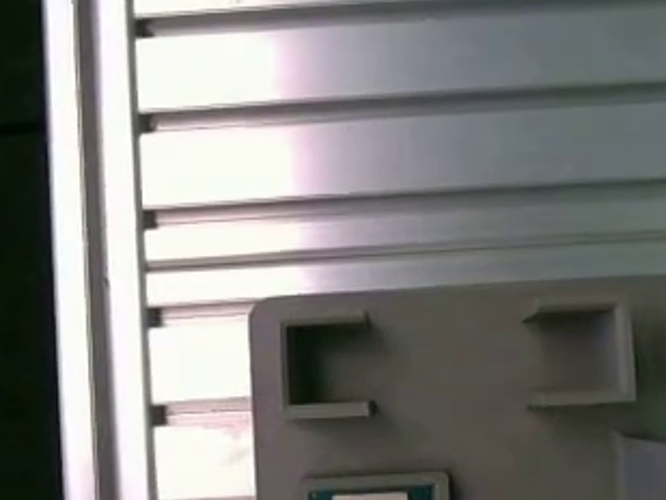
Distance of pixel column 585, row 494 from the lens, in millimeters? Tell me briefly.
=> The camera is 322 millimetres from pixel column 585, row 494.
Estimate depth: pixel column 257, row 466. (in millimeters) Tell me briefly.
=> 333 millimetres or so.
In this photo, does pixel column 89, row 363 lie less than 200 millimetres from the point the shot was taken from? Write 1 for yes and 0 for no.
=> 0
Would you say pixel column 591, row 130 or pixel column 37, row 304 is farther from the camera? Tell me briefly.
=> The more distant is pixel column 37, row 304.
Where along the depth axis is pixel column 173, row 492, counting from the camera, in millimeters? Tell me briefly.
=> It's about 340 millimetres away.
